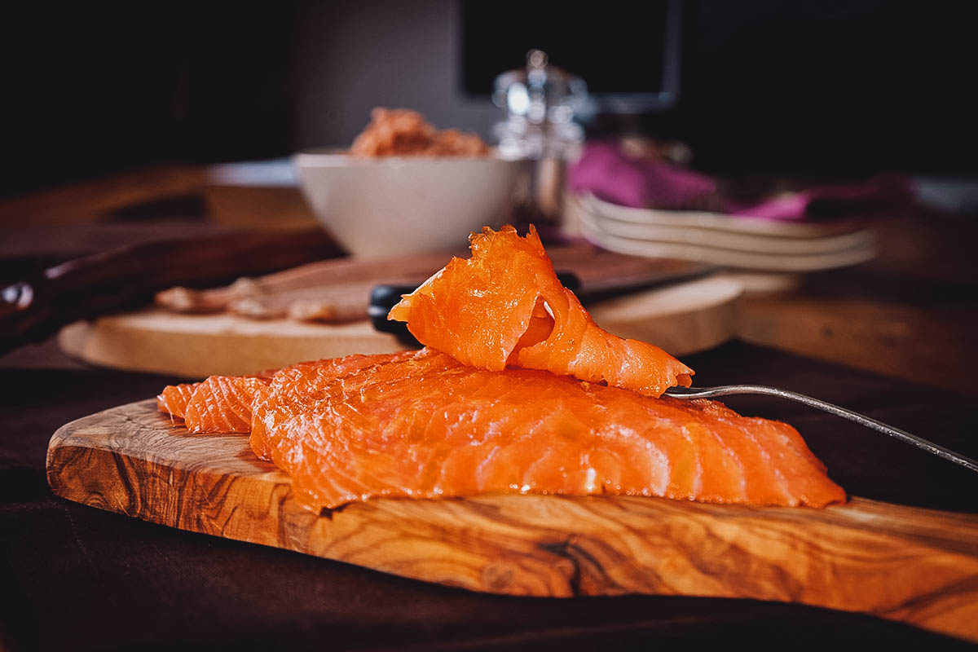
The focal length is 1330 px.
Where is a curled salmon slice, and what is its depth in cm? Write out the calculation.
Pixel: (526, 319)
Edge pixels: (426, 282), (690, 381)
Span in the image = sqrt((690 - 426)^2 + (381 - 282)^2) = 282 px
Real span ≈ 11.1 cm
Depth = focal length * real span / span in the image = 1330 * 11.1 / 282 = 52.4 cm
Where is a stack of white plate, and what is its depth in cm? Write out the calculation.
Pixel: (723, 236)
Edge pixels: (570, 219), (875, 251)
Span in the image = sqrt((875 - 570)^2 + (251 - 219)^2) = 307 px
Real span ≈ 19.4 cm
Depth = focal length * real span / span in the image = 1330 * 19.4 / 307 = 84.0 cm
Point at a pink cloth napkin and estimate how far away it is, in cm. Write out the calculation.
Pixel: (708, 196)
Edge pixels: (567, 176), (910, 200)
Span in the image = sqrt((910 - 567)^2 + (200 - 176)^2) = 344 px
Real span ≈ 22.6 cm
Depth = focal length * real span / span in the image = 1330 * 22.6 / 344 = 87.4 cm
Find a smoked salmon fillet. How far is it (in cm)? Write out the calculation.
Pixel: (504, 407)
Edge pixels: (167, 388), (803, 442)
Span in the image = sqrt((803 - 167)^2 + (442 - 388)^2) = 638 px
Real span ≈ 24.4 cm
Depth = focal length * real span / span in the image = 1330 * 24.4 / 638 = 50.9 cm
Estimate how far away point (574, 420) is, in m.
0.503
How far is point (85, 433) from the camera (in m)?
0.531
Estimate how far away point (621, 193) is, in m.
0.881
